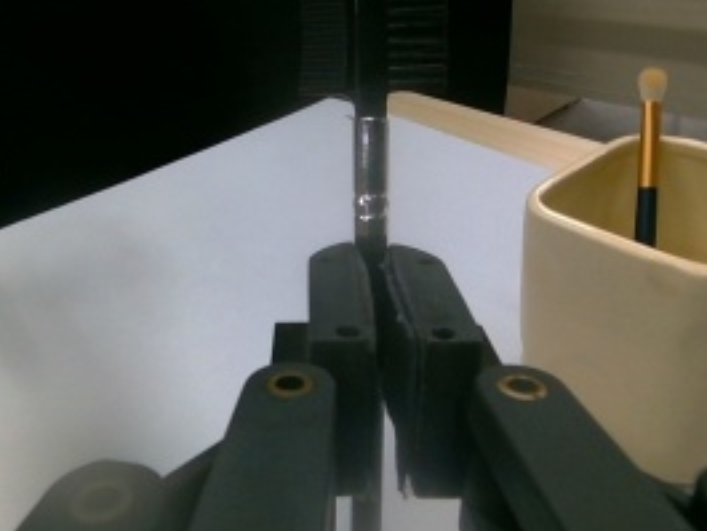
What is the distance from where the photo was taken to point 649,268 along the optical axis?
186 mm

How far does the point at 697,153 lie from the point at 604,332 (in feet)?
0.281

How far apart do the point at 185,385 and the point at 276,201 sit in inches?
8.17

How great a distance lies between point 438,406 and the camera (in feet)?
0.250

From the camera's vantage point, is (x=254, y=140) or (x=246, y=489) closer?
(x=246, y=489)

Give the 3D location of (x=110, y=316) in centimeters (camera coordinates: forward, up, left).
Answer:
(38.5, -3.4, 16.5)

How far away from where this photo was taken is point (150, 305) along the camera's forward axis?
38.8 centimetres

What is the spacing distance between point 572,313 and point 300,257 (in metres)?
0.227

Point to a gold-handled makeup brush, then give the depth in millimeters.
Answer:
[649, 150], 241 millimeters

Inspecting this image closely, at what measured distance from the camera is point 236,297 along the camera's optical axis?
383mm

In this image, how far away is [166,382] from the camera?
12.83 inches

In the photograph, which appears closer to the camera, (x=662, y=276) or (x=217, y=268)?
(x=662, y=276)

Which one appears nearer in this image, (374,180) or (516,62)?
(374,180)

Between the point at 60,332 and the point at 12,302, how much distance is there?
69mm

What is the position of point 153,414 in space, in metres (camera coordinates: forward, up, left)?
(0.307, -0.080, 0.108)

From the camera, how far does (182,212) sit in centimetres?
49.4

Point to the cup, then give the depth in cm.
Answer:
(676, 300), 18.4 cm

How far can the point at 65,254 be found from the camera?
1.515 feet

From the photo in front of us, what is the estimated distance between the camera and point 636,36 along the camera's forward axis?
1435 mm
